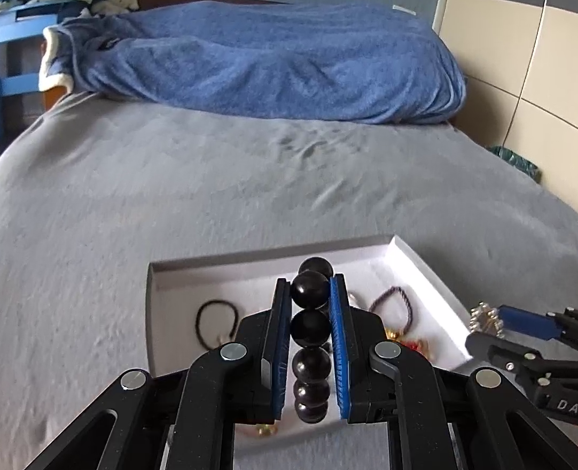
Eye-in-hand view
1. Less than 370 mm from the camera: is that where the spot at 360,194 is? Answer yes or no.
no
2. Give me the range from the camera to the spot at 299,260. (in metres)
Approximately 0.363 m.
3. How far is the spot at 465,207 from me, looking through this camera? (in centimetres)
Maybe 57.2 cm.
